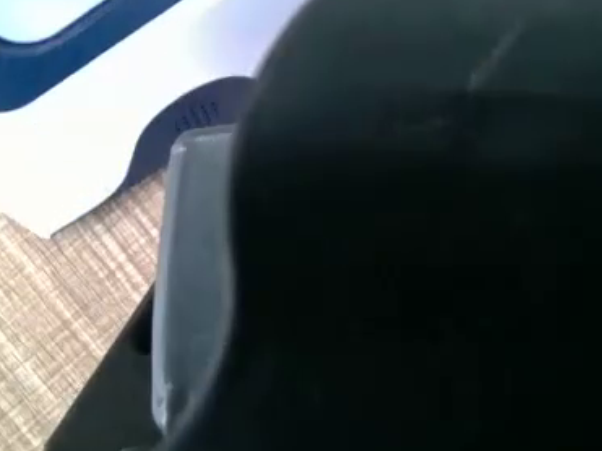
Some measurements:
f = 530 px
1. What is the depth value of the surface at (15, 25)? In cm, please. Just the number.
12.4
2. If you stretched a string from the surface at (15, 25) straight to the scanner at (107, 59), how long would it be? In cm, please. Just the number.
2.4
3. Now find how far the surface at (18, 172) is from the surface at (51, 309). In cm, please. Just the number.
5.0
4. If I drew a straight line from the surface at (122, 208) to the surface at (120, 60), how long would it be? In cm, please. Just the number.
6.5
